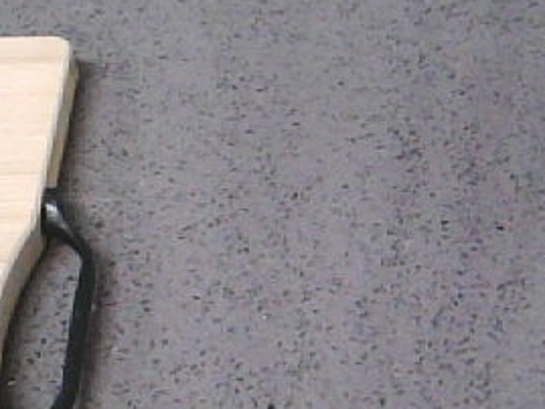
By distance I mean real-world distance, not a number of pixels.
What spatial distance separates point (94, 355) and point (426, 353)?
0.108 m

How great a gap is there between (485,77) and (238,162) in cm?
11.3

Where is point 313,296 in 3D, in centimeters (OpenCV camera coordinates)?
(1.4, 3.1, 34.4)

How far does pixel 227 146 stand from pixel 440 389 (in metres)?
0.129

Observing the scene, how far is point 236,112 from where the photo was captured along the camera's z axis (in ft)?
1.321

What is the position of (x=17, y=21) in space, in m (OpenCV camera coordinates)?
(-0.114, -0.082, 0.445)

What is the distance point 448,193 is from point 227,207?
3.27 inches

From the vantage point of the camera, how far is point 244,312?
34.1cm

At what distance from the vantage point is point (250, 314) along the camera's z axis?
1.115ft

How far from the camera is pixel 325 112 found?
0.401 metres

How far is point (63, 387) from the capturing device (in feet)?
1.029

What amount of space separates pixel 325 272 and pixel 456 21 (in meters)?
0.151

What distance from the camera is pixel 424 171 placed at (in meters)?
0.379

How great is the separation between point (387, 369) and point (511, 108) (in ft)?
0.438

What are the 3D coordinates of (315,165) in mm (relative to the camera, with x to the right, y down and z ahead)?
(16, -15, 383)

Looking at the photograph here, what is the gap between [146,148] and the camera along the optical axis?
392mm

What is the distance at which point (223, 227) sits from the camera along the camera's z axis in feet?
1.194

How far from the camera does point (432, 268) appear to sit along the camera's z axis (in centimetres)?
35.0
